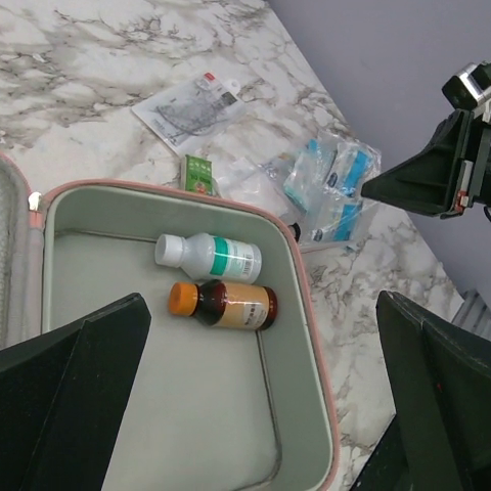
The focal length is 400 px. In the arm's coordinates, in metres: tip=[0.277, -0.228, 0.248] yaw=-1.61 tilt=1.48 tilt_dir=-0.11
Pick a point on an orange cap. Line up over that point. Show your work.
Orange cap: pixel (182, 301)
Where the gripper would land: (90, 409)
Offset right in the picture ≈ 0.047 m
Offset up in the picture ≈ 0.090 m
Picture right, in the arm's axes = (cos(yaw), sin(yaw)) = (cos(-1.61), sin(-1.61)) = (-0.039, -0.999)
Picture up, in the arm's axes = (-sin(yaw), cos(yaw)) = (0.999, -0.039)
Move = offset right × picture right + offset up × picture up = 0.047 × (-0.039, -0.999) + 0.090 × (0.999, -0.039) = (0.088, -0.050) m
Goal = tip + move = (0.277, -0.228) + (0.088, -0.050) = (0.365, -0.278) m
Length of the move = √(0.088² + (-0.050)²) = 0.101 m
Already lined up (within 0.02 m)? 0.101 ≥ 0.02, so no
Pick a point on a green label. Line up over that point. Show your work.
Green label: pixel (221, 256)
Where the gripper would land: (90, 409)
Offset right in the picture ≈ 0.074 m
Offset up in the picture ≈ 0.140 m
Picture right, in the arm's axes = (cos(yaw), sin(yaw)) = (cos(-1.61), sin(-1.61)) = (-0.039, -0.999)
Picture up, in the arm's axes = (-sin(yaw), cos(yaw)) = (0.999, -0.039)
Move = offset right × picture right + offset up × picture up = 0.074 × (-0.039, -0.999) + 0.140 × (0.999, -0.039) = (0.137, -0.079) m
Goal = tip + move = (0.277, -0.228) + (0.137, -0.079) = (0.414, -0.307) m
Length of the move = √(0.137² + (-0.079)²) = 0.158 m
Already lined up (within 0.02 m)? 0.158 ≥ 0.02, so no
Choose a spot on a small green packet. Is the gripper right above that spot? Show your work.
Small green packet: pixel (196, 169)
Where the gripper would land: (90, 409)
Offset right in the picture ≈ 0.046 m
Offset up in the picture ≈ 0.260 m
Picture right, in the arm's axes = (cos(yaw), sin(yaw)) = (cos(-1.61), sin(-1.61)) = (-0.039, -0.999)
Picture up, in the arm's axes = (-sin(yaw), cos(yaw)) = (0.999, -0.039)
Move = offset right × picture right + offset up × picture up = 0.046 × (-0.039, -0.999) + 0.260 × (0.999, -0.039) = (0.258, -0.056) m
Goal = tip + move = (0.277, -0.228) + (0.258, -0.056) = (0.535, -0.284) m
Length of the move = √(0.258² + (-0.056)²) = 0.264 m
Lined up (within 0.02 m)? 0.264 ≥ 0.02, so no
